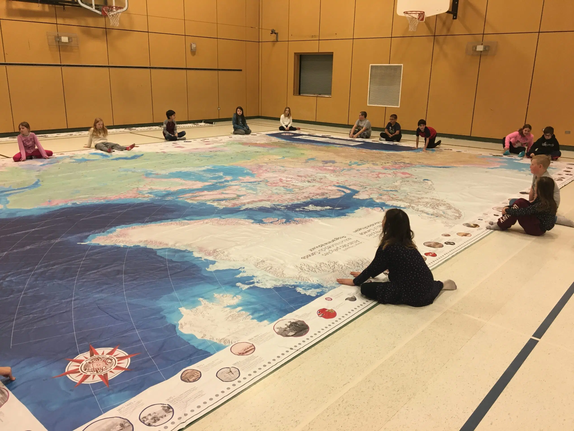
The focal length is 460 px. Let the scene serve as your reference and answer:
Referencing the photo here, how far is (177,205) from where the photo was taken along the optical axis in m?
5.21

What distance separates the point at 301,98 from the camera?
1464 cm

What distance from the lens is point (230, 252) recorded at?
3.91 meters

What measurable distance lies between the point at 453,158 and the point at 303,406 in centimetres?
756

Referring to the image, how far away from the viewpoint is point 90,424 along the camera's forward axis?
196cm

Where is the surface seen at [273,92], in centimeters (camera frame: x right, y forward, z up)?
(-46, 1540, 414)

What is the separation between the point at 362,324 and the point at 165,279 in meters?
1.50

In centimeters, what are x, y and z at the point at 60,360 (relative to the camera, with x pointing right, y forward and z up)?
(-120, 241, -77)

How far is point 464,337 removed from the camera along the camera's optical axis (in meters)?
2.68

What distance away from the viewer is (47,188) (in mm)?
5969

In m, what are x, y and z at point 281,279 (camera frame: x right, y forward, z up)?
(-0.04, 3.41, -0.48)

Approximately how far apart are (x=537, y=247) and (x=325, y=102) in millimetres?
10664

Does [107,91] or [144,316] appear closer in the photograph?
[144,316]

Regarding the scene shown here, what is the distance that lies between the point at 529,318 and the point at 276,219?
259cm

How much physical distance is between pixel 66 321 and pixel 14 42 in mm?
9864

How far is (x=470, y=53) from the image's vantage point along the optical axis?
10.9m

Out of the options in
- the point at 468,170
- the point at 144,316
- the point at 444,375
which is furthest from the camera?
the point at 468,170

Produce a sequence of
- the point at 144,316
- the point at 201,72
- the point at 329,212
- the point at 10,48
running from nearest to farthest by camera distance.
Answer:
the point at 144,316, the point at 329,212, the point at 10,48, the point at 201,72

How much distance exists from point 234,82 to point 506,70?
26.6 ft

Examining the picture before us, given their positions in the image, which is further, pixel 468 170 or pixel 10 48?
pixel 10 48

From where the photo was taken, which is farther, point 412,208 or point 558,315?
point 412,208

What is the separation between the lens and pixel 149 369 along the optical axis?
7.70 ft

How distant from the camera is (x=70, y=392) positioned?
2.17 metres
